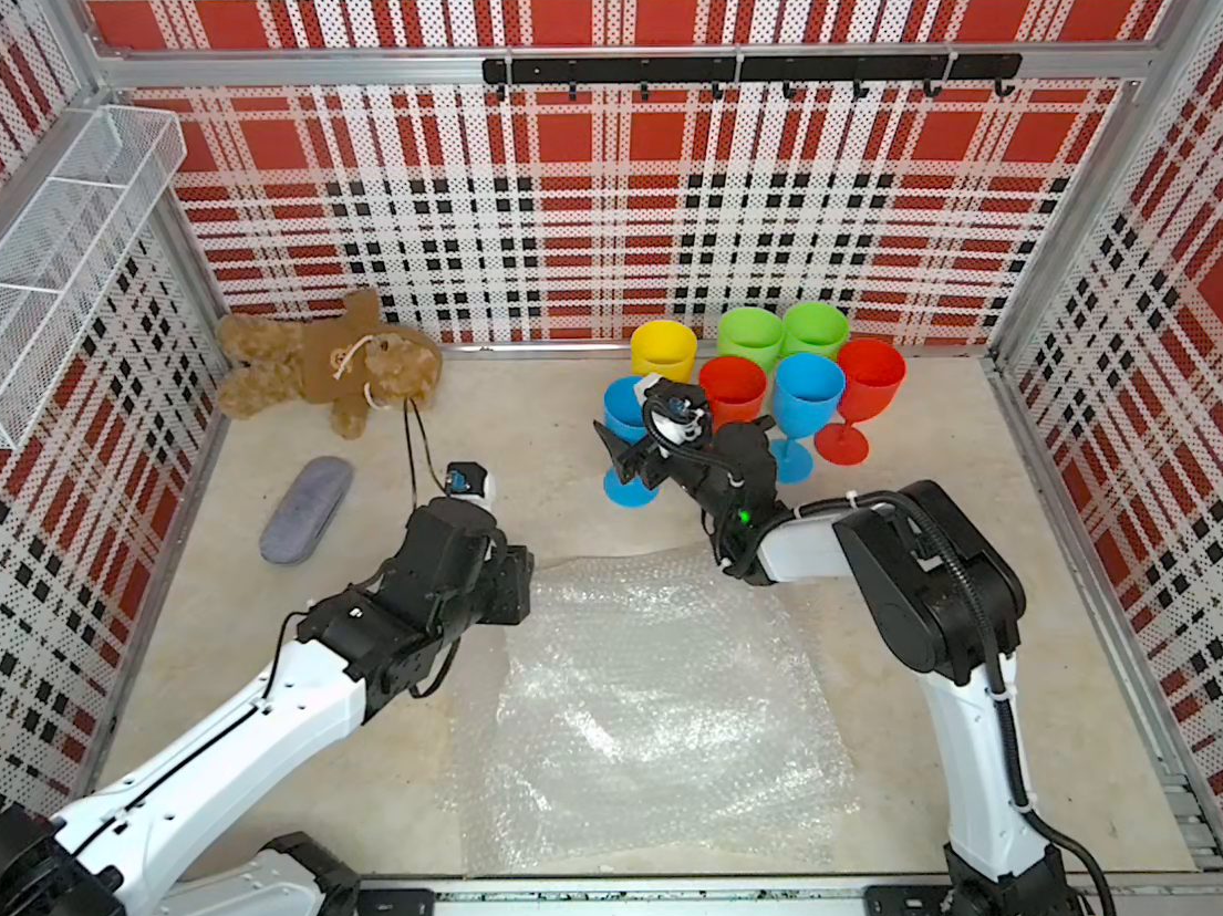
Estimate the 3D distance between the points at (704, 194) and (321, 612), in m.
0.758
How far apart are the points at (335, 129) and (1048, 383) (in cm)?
103.7
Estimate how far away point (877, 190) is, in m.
1.079
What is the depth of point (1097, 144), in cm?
100.2
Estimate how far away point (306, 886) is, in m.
0.631
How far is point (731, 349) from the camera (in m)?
1.024
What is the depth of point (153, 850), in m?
0.427
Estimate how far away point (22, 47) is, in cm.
82.2
